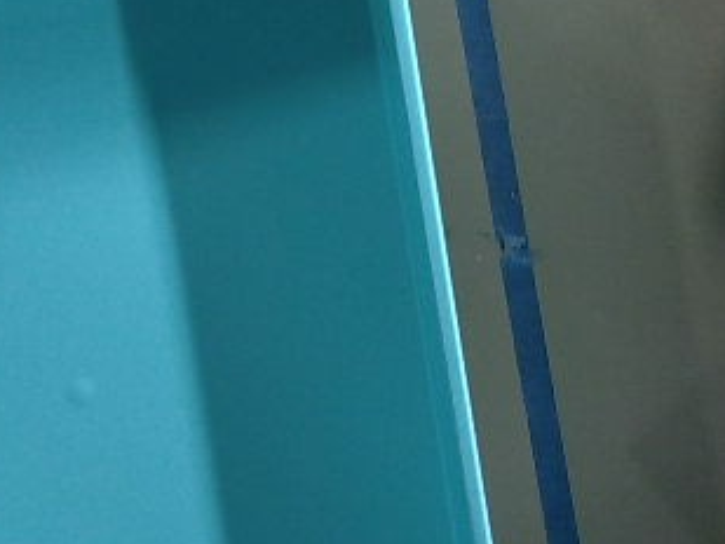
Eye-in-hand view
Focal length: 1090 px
i need the depth for the surface at [503, 388]
[A] 21.8 centimeters
[B] 35.1 centimeters
B
The surface at [475, 538]: less than 30 centimeters from camera?
[A] No
[B] Yes
B
Range to the surface at [343, 514]?
[A] 111.4 centimeters
[B] 63.3 centimeters
[C] 36.0 centimeters
C
How far are the surface at [583, 392] and the surface at [174, 282] from each other?
[A] 13.4 centimeters
[B] 19.4 centimeters
A
depth from camera for the surface at [224, 259]
[A] 35.0 centimeters
[B] 64.3 centimeters
A
Camera distance of the surface at [174, 282]?
[A] 35.2 centimeters
[B] 74.1 centimeters
A
How far apart, point to point, are the surface at [224, 259] and the surface at [503, 388]?
[A] 6.9 centimeters
[B] 9.8 centimeters
[C] 19.5 centimeters
[D] 13.8 centimeters
B
